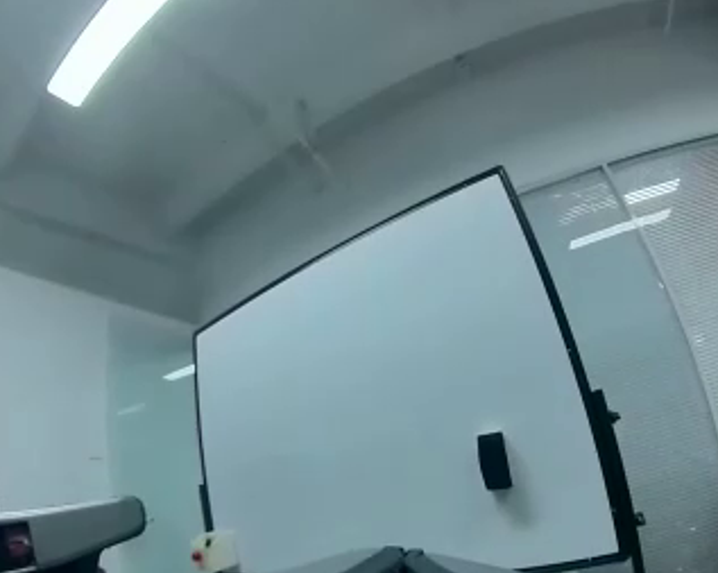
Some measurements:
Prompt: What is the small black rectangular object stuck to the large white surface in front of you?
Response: A whiteboard eraser

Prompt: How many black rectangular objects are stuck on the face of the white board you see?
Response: One

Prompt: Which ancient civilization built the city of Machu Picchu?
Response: The Inca civilization built Machu Picchu in the 15th century.

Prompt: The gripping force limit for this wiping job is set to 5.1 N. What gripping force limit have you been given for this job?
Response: 5.1 N

Prompt: distance the eraser located at column 494, row 460 and the surface at column 592, row 358
Report lengths in centimeters. Number only.
Response: 117

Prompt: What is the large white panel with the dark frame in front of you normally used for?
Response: Writing and drawing with markers

